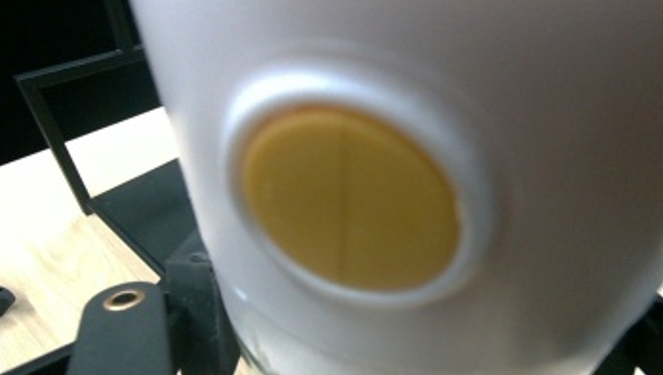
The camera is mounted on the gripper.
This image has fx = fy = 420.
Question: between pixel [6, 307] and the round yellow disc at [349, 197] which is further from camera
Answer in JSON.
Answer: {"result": "pixel [6, 307]"}

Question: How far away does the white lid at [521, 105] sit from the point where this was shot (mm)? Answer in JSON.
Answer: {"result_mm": 37}

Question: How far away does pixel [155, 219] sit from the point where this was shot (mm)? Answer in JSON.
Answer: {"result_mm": 386}

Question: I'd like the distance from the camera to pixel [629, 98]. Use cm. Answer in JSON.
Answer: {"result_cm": 3.6}

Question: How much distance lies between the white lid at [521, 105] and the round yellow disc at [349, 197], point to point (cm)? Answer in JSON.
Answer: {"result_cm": 2.0}

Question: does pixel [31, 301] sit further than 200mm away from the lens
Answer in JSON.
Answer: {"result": true}

